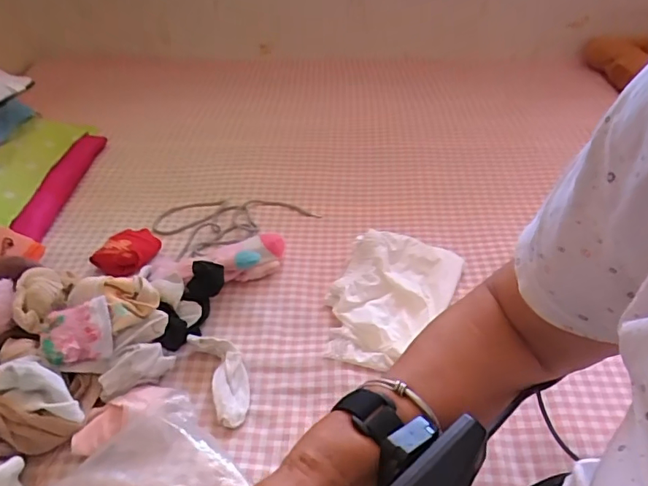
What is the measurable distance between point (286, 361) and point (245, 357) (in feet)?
0.172

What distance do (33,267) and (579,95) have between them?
114.2cm

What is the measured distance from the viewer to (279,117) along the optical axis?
3.872 ft

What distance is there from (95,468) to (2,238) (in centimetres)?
39.3

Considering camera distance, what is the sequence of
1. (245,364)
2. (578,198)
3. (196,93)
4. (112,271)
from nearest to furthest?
(578,198) < (245,364) < (112,271) < (196,93)

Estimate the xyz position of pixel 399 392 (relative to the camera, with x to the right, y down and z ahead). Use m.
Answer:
(0.047, 0.094, 0.311)

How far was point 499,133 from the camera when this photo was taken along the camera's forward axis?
0.967 metres

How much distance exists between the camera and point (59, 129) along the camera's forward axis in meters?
0.985

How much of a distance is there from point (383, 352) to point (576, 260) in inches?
15.22

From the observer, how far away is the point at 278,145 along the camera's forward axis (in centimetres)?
97.9

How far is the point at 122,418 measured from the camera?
51.8cm

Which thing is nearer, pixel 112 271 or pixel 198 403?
pixel 198 403

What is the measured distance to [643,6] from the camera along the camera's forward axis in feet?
4.078

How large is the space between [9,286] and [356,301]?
17.01 inches

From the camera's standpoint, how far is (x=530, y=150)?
98.8 centimetres

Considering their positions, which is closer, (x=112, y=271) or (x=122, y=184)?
(x=112, y=271)

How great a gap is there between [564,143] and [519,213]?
16.5 centimetres

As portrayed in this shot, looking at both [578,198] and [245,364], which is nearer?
[578,198]

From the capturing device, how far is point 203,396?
585 millimetres

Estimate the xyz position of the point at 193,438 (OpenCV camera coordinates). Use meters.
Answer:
(-0.130, 0.194, 0.498)

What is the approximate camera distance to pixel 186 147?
95.7cm

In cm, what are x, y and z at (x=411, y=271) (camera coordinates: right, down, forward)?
(12.6, 4.2, 71.7)

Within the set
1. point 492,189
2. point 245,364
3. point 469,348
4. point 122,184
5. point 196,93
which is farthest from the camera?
point 196,93
